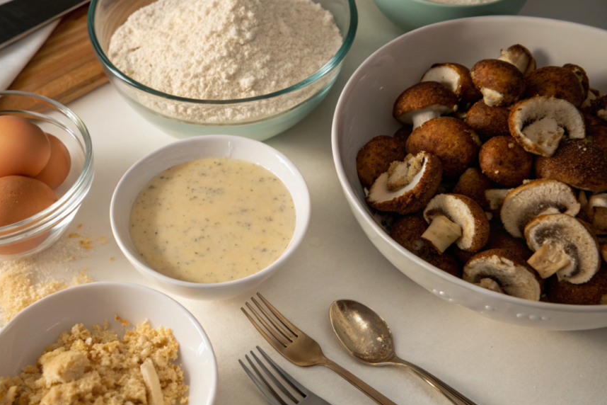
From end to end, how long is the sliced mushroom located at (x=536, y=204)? 46 mm
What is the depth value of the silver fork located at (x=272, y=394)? 352 mm
